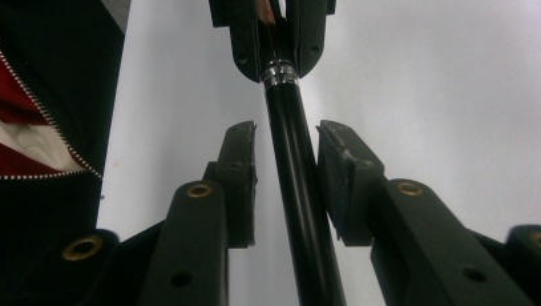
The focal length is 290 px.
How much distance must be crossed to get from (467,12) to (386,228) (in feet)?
0.61

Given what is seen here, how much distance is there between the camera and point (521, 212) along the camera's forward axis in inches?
5.51

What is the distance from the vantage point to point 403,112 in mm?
162

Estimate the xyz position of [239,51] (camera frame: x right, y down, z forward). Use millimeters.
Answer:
(-10, -32, 91)

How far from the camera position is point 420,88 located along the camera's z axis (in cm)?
16.6

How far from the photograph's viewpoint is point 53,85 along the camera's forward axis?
16.6 centimetres

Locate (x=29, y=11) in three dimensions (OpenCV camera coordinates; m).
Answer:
(-0.155, -0.091, 0.183)

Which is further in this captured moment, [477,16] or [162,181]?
[477,16]

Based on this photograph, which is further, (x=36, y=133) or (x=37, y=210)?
(x=36, y=133)

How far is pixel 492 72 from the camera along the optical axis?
16.6 cm

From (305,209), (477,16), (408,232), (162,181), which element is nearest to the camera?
(408,232)

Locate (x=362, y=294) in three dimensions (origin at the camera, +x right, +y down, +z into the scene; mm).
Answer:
(42, 65, 132)

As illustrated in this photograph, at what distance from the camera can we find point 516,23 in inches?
6.93

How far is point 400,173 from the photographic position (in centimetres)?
15.0

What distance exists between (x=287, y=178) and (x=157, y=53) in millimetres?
152

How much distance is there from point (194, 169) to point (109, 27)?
14.9 centimetres

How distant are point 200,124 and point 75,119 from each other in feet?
0.24

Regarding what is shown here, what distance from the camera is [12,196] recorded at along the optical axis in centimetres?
13.7

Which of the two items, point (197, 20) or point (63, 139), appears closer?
point (63, 139)

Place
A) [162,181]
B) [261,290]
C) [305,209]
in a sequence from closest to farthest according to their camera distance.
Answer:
[305,209] → [261,290] → [162,181]

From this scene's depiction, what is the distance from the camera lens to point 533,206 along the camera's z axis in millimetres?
140

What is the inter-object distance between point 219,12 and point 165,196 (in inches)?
4.03
